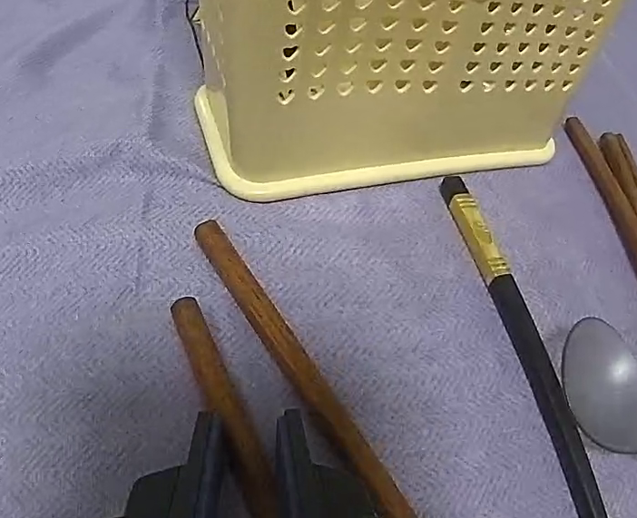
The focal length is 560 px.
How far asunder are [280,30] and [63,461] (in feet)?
0.378

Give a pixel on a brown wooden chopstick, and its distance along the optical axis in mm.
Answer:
(221, 396), 129 mm

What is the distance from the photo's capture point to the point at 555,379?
14.4 cm

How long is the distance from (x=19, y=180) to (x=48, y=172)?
0.010m

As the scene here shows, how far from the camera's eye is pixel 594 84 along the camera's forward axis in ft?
0.826

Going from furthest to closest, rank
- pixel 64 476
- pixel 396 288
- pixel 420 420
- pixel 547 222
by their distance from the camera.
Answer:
pixel 547 222 → pixel 396 288 → pixel 420 420 → pixel 64 476

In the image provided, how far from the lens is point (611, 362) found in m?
0.142

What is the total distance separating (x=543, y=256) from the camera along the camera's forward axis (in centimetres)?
17.5

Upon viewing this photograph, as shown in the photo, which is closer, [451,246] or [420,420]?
[420,420]

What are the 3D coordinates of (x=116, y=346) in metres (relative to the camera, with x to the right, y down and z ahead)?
(-0.051, 0.022, 0.134)

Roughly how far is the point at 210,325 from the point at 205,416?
0.107 ft

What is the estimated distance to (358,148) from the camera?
171mm

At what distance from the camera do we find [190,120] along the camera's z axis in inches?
7.45

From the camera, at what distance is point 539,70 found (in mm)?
165

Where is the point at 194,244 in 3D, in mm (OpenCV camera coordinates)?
(-35, -4, 158)

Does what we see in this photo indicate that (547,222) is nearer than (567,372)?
No

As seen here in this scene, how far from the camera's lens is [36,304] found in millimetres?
138
